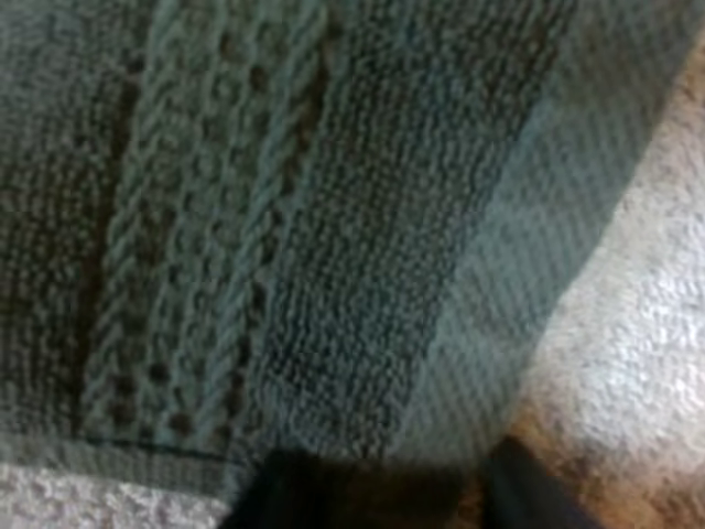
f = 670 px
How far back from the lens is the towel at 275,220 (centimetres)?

9.4

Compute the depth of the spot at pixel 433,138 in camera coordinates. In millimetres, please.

93

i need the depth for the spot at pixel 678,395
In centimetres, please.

10.5

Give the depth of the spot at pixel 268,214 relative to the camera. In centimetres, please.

9.4

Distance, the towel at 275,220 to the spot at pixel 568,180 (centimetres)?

4.1

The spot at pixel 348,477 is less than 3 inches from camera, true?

no

